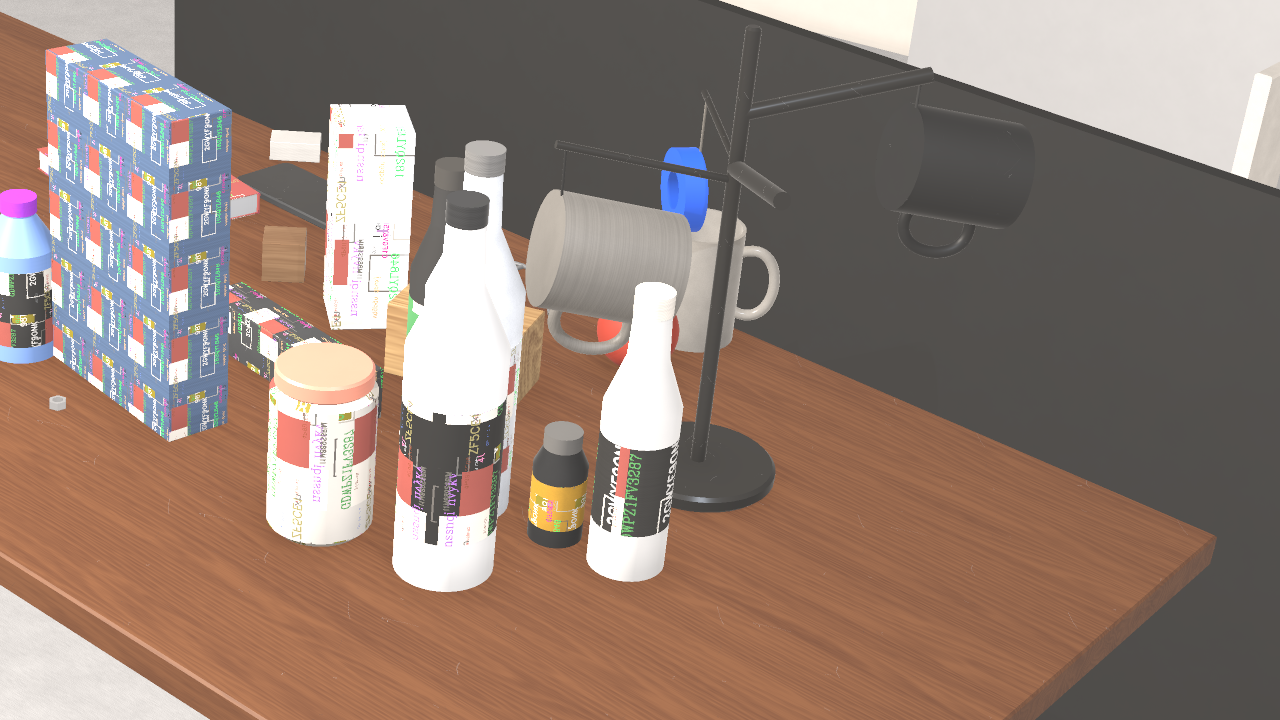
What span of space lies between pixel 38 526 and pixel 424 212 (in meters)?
0.68

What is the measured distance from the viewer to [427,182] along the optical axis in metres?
2.75

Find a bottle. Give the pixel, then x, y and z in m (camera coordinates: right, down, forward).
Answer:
(638, 447), at (-0.001, 0.064, 1.602)

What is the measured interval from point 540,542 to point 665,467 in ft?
0.44

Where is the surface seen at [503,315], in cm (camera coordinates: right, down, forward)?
(-10.2, -3.3, 162.8)

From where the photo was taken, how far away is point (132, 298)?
5.745 ft

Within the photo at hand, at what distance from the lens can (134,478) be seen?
1.72 metres

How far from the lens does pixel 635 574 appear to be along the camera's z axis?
5.427ft

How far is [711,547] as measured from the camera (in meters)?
1.71

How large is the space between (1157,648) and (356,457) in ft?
3.37

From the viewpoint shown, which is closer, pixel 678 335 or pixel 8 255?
pixel 8 255

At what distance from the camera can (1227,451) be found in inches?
85.20

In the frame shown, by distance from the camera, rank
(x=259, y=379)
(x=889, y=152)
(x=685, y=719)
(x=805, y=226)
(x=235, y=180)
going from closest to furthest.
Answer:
(x=685, y=719)
(x=889, y=152)
(x=259, y=379)
(x=235, y=180)
(x=805, y=226)

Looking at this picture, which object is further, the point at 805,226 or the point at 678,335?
the point at 805,226

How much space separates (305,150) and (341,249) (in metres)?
0.39

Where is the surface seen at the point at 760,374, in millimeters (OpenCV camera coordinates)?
(109, 13, 1978)

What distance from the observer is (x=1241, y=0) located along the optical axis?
14.275 feet

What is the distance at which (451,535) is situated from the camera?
1597 mm

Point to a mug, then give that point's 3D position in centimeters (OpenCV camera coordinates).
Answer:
(602, 261), at (-2.8, -7.4, 164.5)
